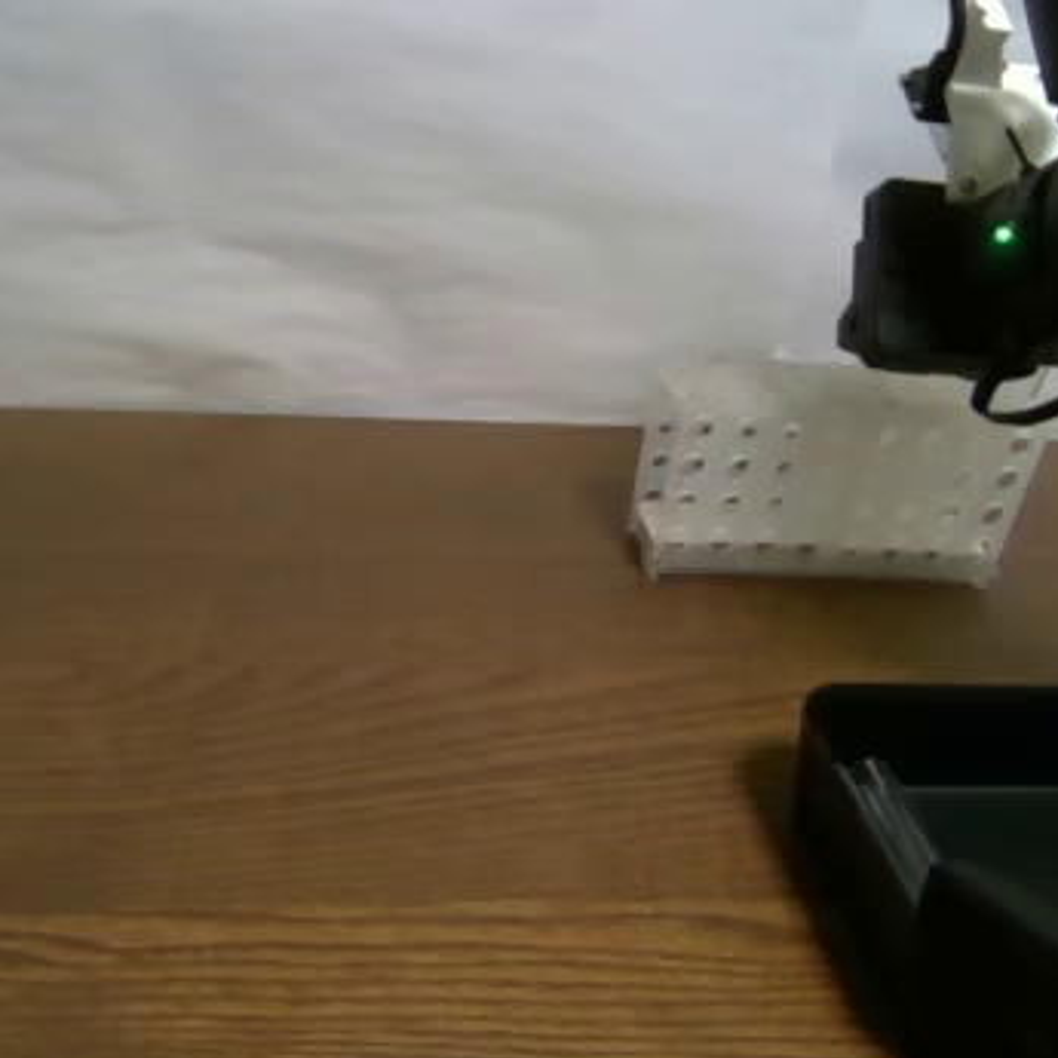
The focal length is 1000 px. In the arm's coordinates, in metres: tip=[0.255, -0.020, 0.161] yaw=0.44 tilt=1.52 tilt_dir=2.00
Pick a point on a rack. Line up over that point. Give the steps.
Rack: pixel (823, 489)
Spot straight below the gripper: below the image
Gap right in the image ≈ 0.191 m
Gap up in the image ≈ 0.366 m
Image right, in the arm's axes = (cos(yaw), sin(yaw)) = (cos(0.44), sin(0.44)) = (0.905, 0.426)
Image up, in the arm's axes = (-sin(yaw), cos(yaw)) = (-0.426, 0.905)
Move = gap right × image right + gap up × image up = 0.191 × (0.905, 0.426) + 0.366 × (-0.426, 0.905) = (0.017, 0.413) m
New position = tip + move = (0.255, -0.020) + (0.017, 0.413) = (0.272, 0.393) m
Length of the move = √(0.017² + 0.413²) = 0.413 m
Lined up before moving (within 0.02 m)? 0.413 ≥ 0.02, so no
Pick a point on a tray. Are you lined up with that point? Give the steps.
Tray: pixel (854, 814)
Spot straight below the gripper: below the image
Gap right in the image ≈ 0.139 m
Gap up in the image ≈ 0.163 m
Image right, in the arm's axes = (cos(yaw), sin(yaw)) = (cos(0.44), sin(0.44)) = (0.905, 0.426)
Image up, in the arm's axes = (-sin(yaw), cos(yaw)) = (-0.426, 0.905)
Move = gap right × image right + gap up × image up = 0.139 × (0.905, 0.426) + 0.163 × (-0.426, 0.905) = (0.056, 0.207) m
New position = tip + move = (0.255, -0.020) + (0.056, 0.207) = (0.311, 0.187) m
Length of the move = √(0.056² + 0.207²) = 0.214 m
Lined up (within 0.02 m)? 0.214 ≥ 0.02, so no
